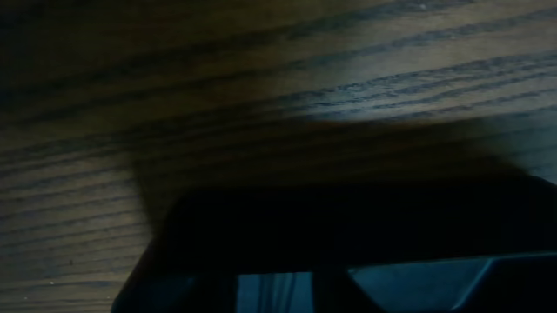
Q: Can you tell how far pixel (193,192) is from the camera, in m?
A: Around 0.113m.
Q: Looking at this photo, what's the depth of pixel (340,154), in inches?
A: Around 4.3in.
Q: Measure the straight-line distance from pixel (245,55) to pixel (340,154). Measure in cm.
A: Around 5.1cm.
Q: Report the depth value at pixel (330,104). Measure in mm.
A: Around 98mm.
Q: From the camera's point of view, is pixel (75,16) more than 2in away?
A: Yes.
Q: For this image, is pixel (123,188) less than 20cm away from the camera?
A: Yes.
